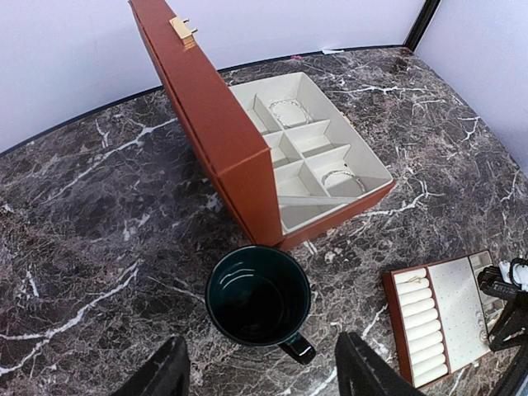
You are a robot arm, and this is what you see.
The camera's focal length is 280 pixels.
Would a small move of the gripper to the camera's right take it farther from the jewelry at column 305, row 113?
no
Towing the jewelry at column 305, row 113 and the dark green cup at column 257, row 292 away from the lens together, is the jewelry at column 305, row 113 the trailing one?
no
